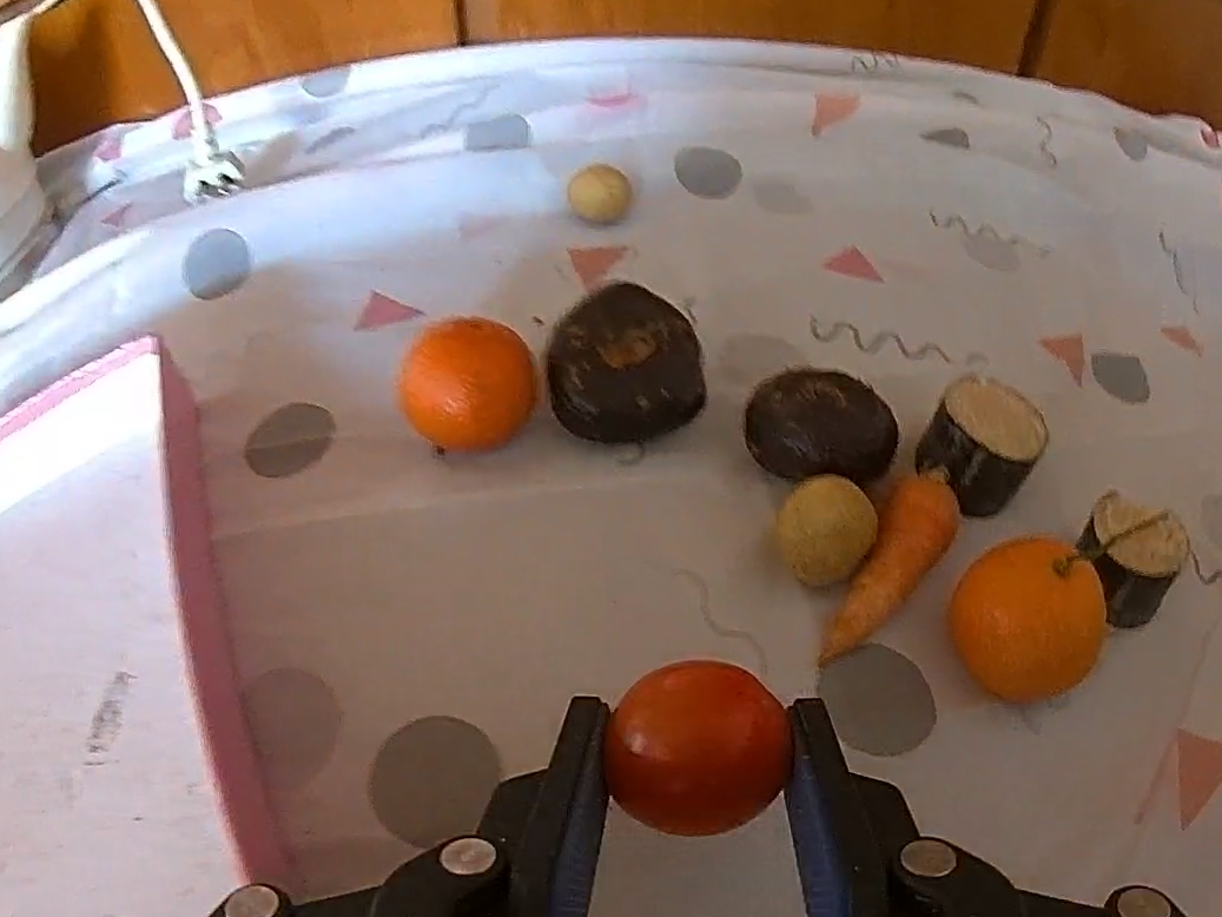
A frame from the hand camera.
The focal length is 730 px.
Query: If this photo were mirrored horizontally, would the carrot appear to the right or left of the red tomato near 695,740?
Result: left
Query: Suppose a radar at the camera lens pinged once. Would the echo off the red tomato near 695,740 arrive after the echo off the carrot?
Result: no
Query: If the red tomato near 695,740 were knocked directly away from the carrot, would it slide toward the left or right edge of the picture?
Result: left
